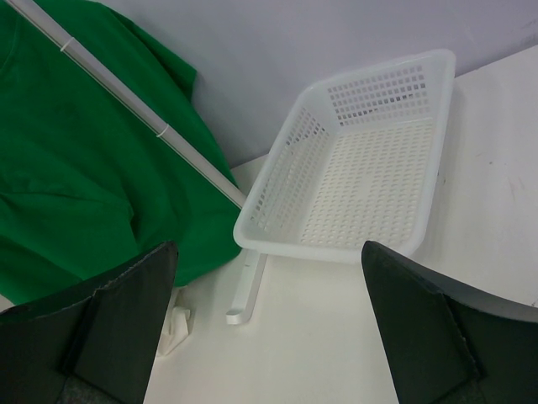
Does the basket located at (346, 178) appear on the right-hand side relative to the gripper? yep
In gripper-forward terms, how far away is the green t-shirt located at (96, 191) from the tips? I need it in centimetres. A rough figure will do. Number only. 19
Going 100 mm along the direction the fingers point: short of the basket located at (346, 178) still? yep
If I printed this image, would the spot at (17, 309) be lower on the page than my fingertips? yep
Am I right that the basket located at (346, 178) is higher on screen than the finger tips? yep
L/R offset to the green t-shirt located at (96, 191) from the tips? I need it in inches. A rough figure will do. left by 8
